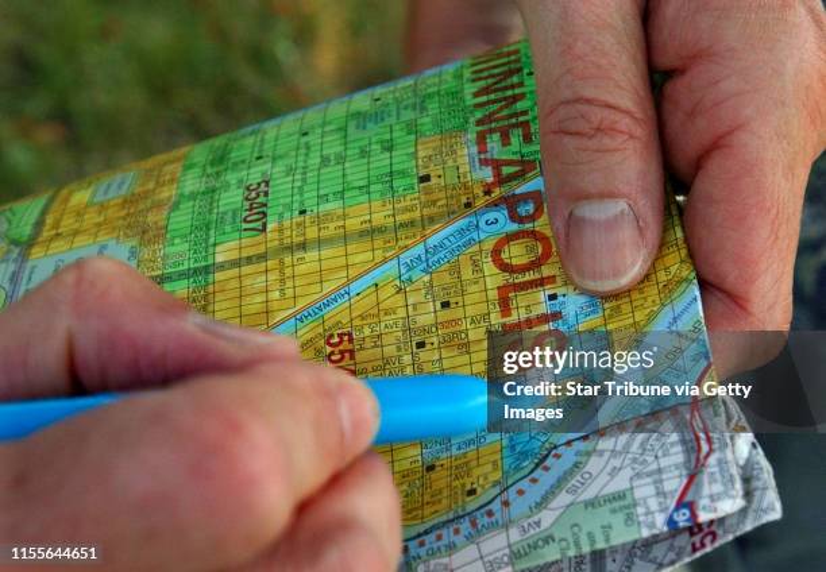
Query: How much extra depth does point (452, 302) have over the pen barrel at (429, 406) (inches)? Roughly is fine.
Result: The additional distance from the camera to point (452, 302), beyond the pen barrel at (429, 406), is 2 in.
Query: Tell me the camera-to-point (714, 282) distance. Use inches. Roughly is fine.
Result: Point (714, 282) appears at a camera distance of 12 in.
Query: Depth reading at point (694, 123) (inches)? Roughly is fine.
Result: The camera is separated from point (694, 123) by 12 in.
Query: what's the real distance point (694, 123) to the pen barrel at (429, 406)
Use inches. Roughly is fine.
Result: As the crow flies, point (694, 123) to the pen barrel at (429, 406) is 4 in.
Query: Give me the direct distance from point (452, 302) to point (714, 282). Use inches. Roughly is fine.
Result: distance from point (452, 302) to point (714, 282) is roughly 2 in
